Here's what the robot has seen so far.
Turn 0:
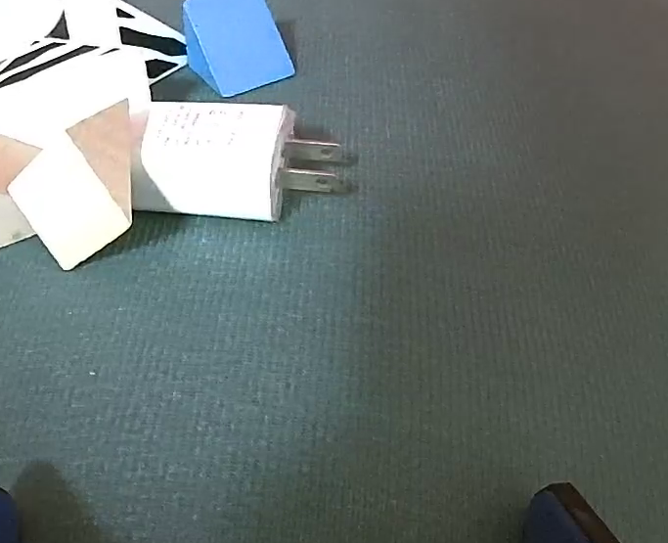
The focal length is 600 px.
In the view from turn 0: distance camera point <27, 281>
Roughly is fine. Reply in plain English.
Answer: Seen from the camera, point <27, 281> lies at a depth of 14 centimetres.
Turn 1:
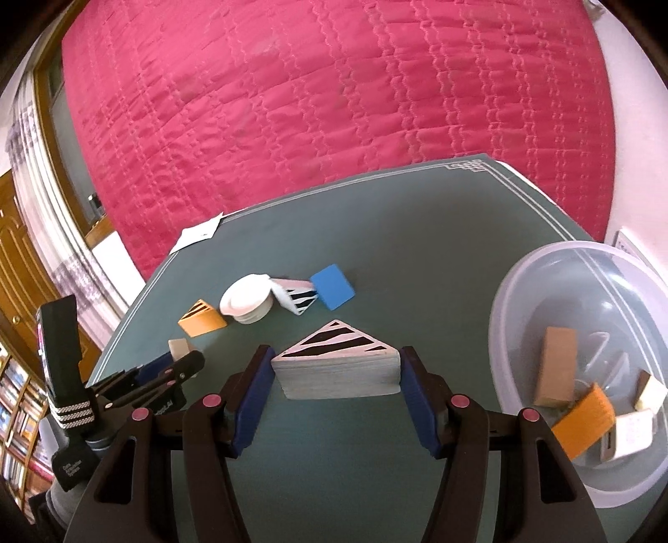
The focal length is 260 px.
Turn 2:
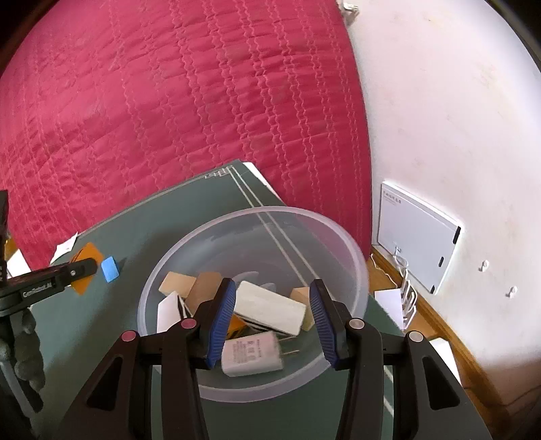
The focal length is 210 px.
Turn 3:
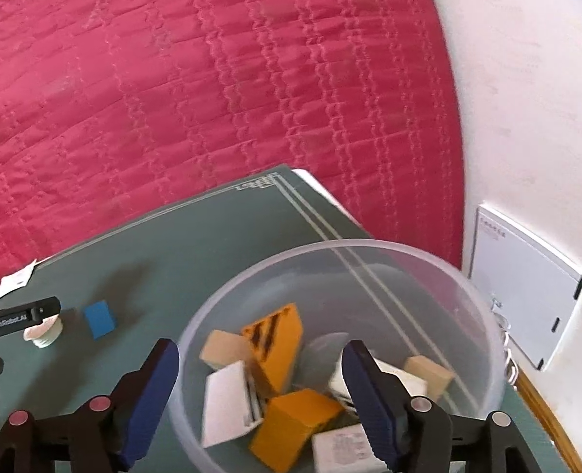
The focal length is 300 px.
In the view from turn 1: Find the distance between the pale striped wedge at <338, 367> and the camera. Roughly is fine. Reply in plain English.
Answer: Measured from the camera, the pale striped wedge at <338, 367> is 11 centimetres away.
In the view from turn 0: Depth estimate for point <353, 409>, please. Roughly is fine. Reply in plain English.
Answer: The z-distance from the camera to point <353, 409> is 13 centimetres.
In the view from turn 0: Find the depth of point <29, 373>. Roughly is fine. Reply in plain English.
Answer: Point <29, 373> appears at a camera distance of 13 centimetres.
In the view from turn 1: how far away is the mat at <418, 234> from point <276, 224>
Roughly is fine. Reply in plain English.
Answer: Taking depth into account, point <276, 224> and the mat at <418, 234> are 26 centimetres apart.
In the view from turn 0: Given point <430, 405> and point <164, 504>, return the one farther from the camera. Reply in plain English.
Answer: Out of point <430, 405> and point <164, 504>, the one further from the camera is point <430, 405>.
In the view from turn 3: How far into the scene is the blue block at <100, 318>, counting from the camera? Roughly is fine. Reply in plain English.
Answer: The blue block at <100, 318> lies at roughly 28 centimetres from the camera.
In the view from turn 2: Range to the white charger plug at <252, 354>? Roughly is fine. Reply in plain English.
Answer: The camera sees the white charger plug at <252, 354> at a depth of 13 centimetres.
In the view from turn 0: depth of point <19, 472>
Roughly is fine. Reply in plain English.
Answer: The photo places point <19, 472> at a depth of 11 centimetres.
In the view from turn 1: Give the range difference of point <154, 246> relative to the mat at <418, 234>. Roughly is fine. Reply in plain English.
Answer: Taking the mat at <418, 234> as the reference, point <154, 246> is farther away by 42 centimetres.
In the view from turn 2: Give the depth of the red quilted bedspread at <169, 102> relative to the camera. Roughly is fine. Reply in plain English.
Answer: The camera sees the red quilted bedspread at <169, 102> at a depth of 47 centimetres.
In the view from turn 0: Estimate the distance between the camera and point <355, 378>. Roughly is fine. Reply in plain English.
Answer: Point <355, 378> is at a depth of 13 centimetres.
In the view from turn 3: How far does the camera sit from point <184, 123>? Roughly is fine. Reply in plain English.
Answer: The z-distance from the camera to point <184, 123> is 56 centimetres.
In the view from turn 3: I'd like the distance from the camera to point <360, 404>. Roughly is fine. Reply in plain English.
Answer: The distance from the camera to point <360, 404> comes out to 8 centimetres.
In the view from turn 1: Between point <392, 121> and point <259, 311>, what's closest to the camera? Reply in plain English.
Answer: Between point <259, 311> and point <392, 121>, the nearer to the camera turns out to be point <259, 311>.
